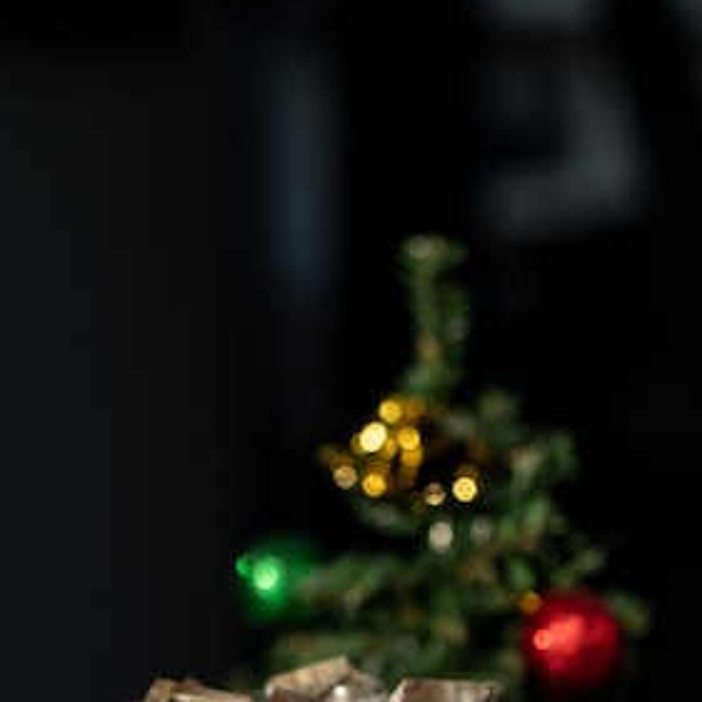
sensor-to-red ornament seen at (573, 640) distance ... 0.877 meters
depth reading for the christmas tree ... 0.906 meters
estimated depth of pixel (415, 423) ... 0.886 meters
